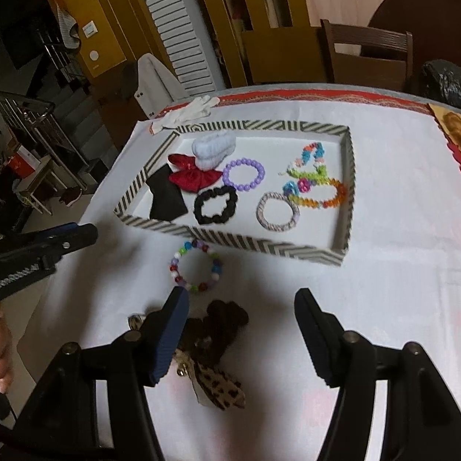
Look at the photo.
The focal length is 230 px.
- Sorting the image centre and the striped tray at (332,257) by x descending, which comes first, the object or the centre?
- the object
- Would you need to subtract from the striped tray at (332,257)'s x-coordinate to reach the centre's x?
- yes
